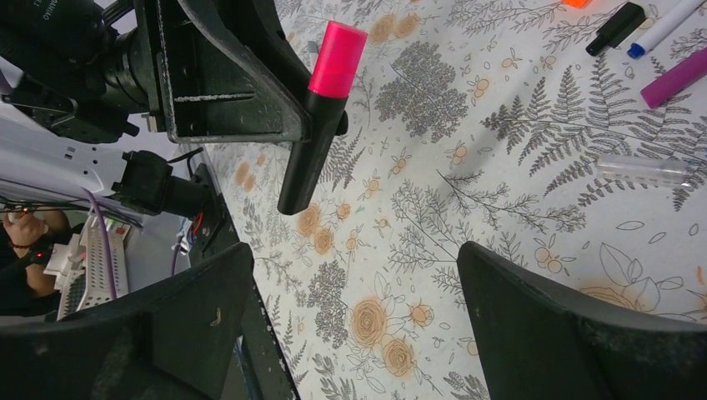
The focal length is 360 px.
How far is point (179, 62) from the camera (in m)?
0.194
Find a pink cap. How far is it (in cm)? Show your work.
Pixel: (344, 39)
Endpoints: (326, 97), (349, 26)
Apparent size = sqrt((349 - 326)**2 + (97 - 26)**2) = 75 px
Real size ~ 3.3 cm
Depth = focal length * real size / apparent size = 360 * 3.3 / 75 = 15.8 cm
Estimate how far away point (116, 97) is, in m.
0.258
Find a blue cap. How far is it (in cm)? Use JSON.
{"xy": [637, 52], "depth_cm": 22.0}
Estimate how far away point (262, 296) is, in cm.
43.4
